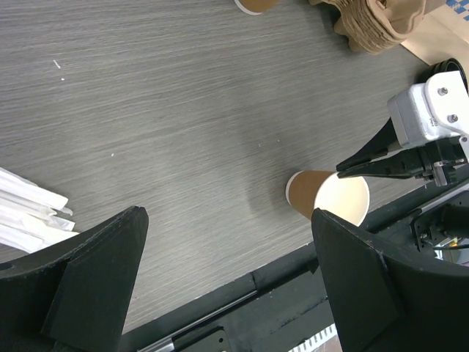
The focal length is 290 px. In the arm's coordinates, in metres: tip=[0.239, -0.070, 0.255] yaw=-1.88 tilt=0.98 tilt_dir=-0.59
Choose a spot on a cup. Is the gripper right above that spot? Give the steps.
Cup: at (311, 190)
Spot straight below the gripper: (160, 199)
Offset right in the image ≈ 0.177 m
Offset up in the image ≈ 0.011 m
Image right, in the arm's axes = (cos(yaw), sin(yaw)) = (cos(-1.88), sin(-1.88)) = (-0.304, -0.953)
Image up, in the arm's axes = (-sin(yaw), cos(yaw)) = (0.953, -0.304)
Move = offset right × image right + offset up × image up = 0.177 × (-0.304, -0.953) + 0.011 × (0.953, -0.304) = (-0.043, -0.172) m
Goal = tip + move = (0.239, -0.070) + (-0.043, -0.172) = (0.196, -0.242) m
Distance to move = √((-0.043)² + (-0.172)²) = 0.177 m
Lined up (within 0.02 m)? 0.177 ≥ 0.02, so no
